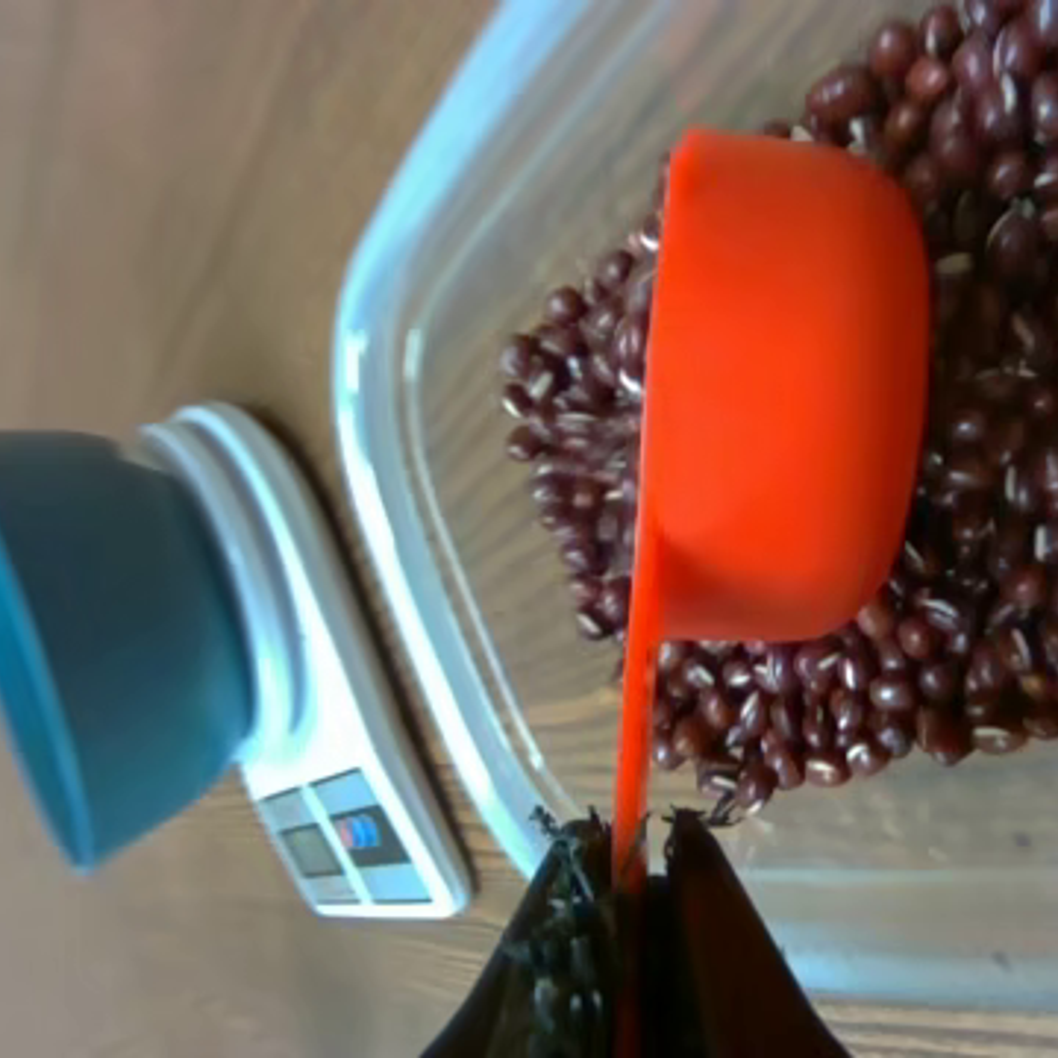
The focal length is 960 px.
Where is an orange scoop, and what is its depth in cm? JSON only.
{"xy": [792, 310], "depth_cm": 9.4}
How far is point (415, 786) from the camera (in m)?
0.34
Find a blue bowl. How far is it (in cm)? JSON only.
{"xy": [92, 586], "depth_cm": 29.3}
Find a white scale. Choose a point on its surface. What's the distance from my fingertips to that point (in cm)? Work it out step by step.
Where the fingertips would meet: at (660, 875), depth ≈ 9.5 cm
White scale: at (333, 768), depth ≈ 35.6 cm
Forward = object depth - fingertip depth = 35.6 - 9.5 = 26.1 cm
Right of the fingertips ≈ -12.3 cm
Down from the fingertips ≈ 5.6 cm
Straight-line distance = √(forward² + right² + down²) = √(26.1² + (-12.3)² + 5.6²) = 29.4 cm
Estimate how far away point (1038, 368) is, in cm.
12.1
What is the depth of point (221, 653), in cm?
32.6
